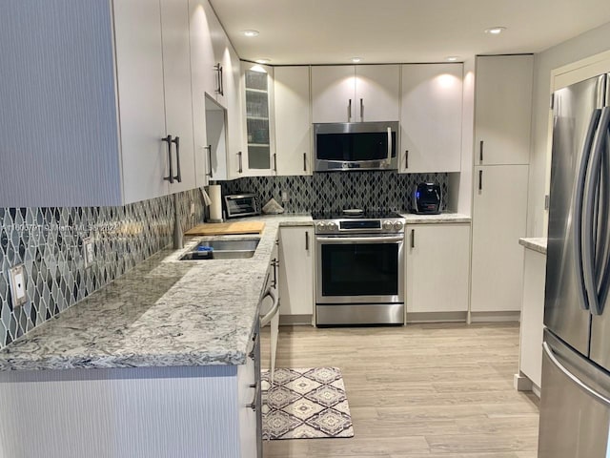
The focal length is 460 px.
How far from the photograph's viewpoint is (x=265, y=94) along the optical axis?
407 cm

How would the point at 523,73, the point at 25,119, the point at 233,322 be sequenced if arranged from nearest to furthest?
the point at 25,119
the point at 233,322
the point at 523,73

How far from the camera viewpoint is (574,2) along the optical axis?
8.43 feet

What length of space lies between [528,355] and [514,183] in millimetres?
1705

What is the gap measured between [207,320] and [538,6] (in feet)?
8.34

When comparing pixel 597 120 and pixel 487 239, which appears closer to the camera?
pixel 597 120

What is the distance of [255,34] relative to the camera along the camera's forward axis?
3143 mm

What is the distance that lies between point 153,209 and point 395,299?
2.36 m

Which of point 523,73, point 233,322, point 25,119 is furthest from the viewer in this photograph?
point 523,73

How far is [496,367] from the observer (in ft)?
10.7

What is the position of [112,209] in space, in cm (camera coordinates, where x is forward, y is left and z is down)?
(200, 83, -8)

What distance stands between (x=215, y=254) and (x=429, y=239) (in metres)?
2.02

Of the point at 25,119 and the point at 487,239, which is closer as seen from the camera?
the point at 25,119

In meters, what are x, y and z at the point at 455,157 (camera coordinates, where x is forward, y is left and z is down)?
(4.20, -1.36, -0.64)

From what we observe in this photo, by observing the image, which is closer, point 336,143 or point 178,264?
point 178,264

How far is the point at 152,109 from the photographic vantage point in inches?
57.5

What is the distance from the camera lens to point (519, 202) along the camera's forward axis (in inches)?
158

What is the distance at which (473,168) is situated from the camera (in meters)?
4.00

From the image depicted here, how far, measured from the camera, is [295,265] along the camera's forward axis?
406cm

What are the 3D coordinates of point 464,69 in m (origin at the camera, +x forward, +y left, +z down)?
(4.11, -1.41, -1.41)

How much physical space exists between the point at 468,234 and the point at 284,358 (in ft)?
6.31

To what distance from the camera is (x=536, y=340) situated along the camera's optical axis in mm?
2725

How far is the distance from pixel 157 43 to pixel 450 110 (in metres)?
3.20
